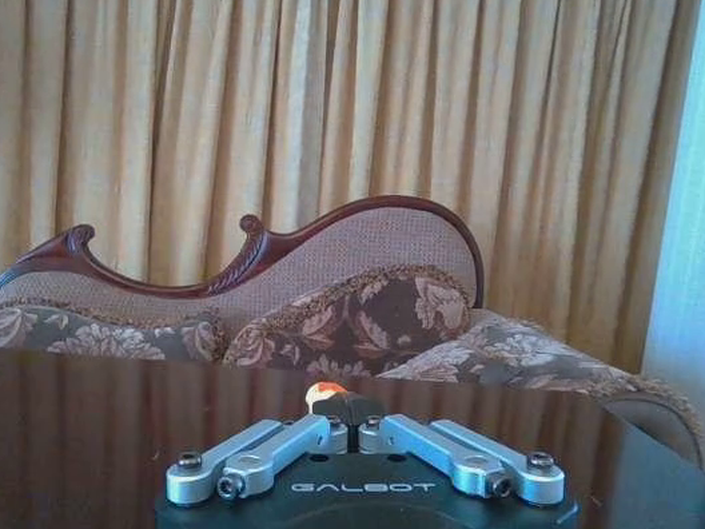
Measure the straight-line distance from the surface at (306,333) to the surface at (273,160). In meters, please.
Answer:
1.0
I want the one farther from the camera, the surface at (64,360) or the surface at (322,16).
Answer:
surface at (322,16)
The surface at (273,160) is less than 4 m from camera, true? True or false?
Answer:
True.
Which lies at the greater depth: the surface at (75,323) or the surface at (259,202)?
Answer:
surface at (259,202)
